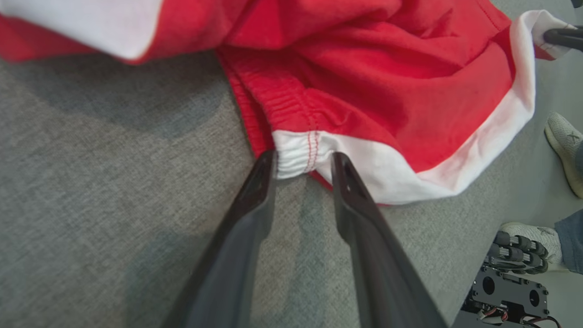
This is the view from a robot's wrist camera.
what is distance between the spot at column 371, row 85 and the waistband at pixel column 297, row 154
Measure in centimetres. 4.4
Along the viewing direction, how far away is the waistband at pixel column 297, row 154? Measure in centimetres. 10.9
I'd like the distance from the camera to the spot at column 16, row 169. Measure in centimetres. 8.2
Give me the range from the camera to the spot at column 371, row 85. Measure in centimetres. 11.3
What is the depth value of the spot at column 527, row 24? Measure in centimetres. 16.5
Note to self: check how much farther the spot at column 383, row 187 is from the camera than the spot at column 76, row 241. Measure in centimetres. 3.6
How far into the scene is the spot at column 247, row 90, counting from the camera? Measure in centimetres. 11.0
